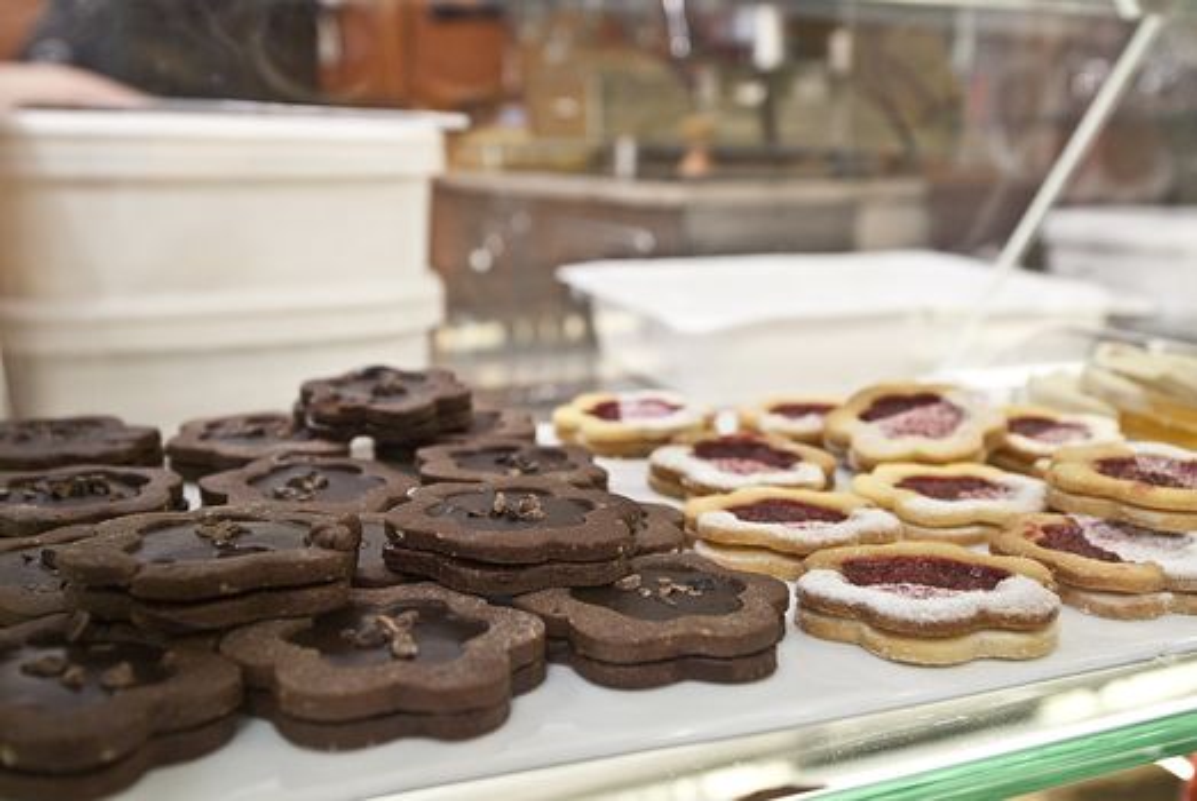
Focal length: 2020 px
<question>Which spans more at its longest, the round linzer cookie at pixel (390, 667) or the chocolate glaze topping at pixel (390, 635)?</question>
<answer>The round linzer cookie, in real size.</answer>
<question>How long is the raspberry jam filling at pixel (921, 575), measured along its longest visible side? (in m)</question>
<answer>About 0.052 m, I think.</answer>
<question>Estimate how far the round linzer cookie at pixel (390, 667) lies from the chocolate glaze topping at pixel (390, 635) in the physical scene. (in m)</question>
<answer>About 0.018 m apart.</answer>
